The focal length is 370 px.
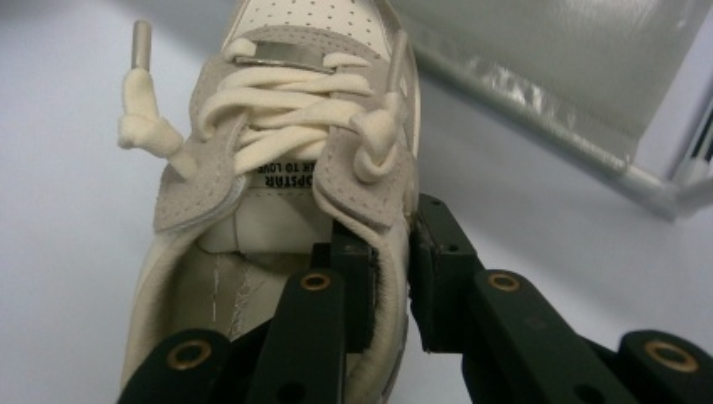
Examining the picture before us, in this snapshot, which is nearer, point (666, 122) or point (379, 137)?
point (379, 137)

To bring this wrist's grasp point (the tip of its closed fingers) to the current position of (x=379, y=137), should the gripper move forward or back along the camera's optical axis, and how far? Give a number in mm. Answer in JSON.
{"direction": "back", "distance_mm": 30}

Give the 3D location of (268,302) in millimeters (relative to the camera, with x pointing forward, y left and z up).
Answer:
(109, 26, -30)

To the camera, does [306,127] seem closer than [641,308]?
Yes

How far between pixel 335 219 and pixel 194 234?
3.2 cm

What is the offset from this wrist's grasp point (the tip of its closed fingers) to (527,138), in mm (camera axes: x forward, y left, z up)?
(72, -78, 38)

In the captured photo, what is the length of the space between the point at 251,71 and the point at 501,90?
141 millimetres

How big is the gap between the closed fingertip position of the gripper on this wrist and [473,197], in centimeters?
8.0

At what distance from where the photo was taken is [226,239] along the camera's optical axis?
0.096 m

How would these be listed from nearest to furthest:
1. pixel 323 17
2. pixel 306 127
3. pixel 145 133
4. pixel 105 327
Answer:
pixel 145 133 < pixel 306 127 < pixel 323 17 < pixel 105 327

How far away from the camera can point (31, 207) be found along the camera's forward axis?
174 mm

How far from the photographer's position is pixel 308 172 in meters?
0.094

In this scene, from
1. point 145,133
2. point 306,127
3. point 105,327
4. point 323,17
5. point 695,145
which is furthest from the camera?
point 695,145

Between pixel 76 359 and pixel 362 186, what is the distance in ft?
0.517

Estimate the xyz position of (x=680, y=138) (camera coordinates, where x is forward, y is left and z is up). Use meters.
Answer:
(0.183, -0.164, 0.032)

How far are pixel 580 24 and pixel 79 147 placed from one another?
0.904 feet

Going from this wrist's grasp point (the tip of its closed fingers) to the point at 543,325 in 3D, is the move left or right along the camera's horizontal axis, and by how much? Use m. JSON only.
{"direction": "right", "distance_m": 0.021}

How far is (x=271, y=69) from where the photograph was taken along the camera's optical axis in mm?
95

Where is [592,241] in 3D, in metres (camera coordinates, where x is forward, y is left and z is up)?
(0.170, -0.111, -0.019)

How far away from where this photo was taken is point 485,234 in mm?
171

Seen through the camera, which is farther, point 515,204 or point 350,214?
point 515,204

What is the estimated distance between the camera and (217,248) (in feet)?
0.318

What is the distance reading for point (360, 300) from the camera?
2.96 inches

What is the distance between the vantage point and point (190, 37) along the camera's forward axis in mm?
202

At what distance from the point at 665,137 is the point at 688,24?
0.075m

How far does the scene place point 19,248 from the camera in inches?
6.63

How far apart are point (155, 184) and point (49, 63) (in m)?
0.097
